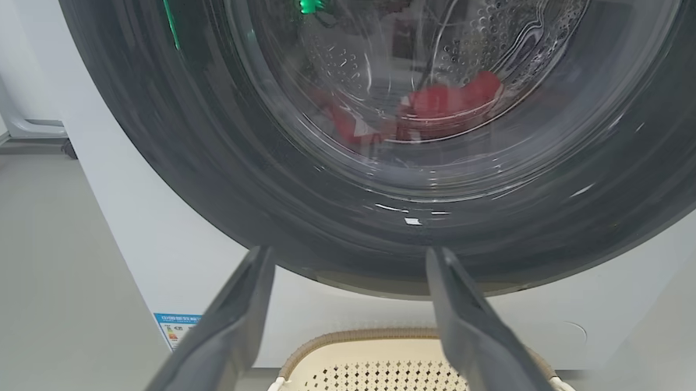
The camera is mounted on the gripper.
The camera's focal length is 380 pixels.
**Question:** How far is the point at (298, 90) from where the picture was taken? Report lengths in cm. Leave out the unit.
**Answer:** 31.2

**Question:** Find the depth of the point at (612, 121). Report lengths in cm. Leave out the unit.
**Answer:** 27.7

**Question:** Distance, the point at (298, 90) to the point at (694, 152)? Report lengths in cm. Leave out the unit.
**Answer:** 29.0

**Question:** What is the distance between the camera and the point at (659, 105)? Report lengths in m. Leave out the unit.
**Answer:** 0.256

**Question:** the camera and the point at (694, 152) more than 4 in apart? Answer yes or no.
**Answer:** Yes.

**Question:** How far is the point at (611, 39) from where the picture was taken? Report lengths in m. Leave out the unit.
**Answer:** 0.277

